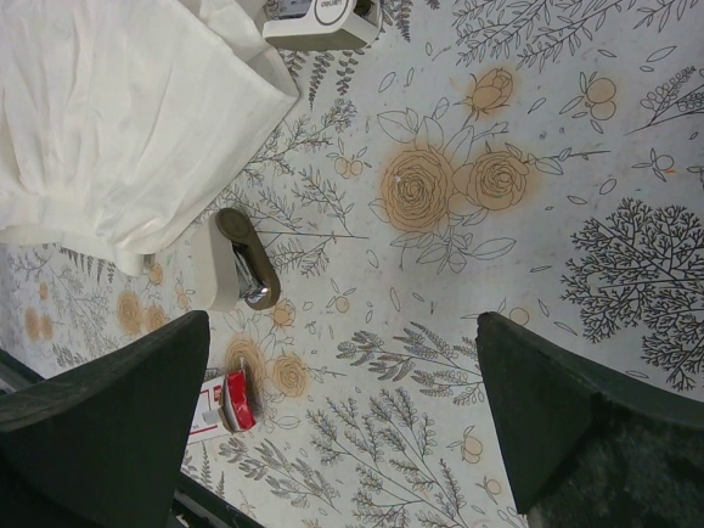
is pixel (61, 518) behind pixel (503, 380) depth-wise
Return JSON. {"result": false}
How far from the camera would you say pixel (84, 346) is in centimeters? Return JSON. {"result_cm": 45.7}
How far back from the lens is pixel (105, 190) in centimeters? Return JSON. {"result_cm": 33.6}
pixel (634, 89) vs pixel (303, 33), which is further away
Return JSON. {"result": "pixel (303, 33)"}
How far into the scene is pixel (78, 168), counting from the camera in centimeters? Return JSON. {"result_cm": 36.3}
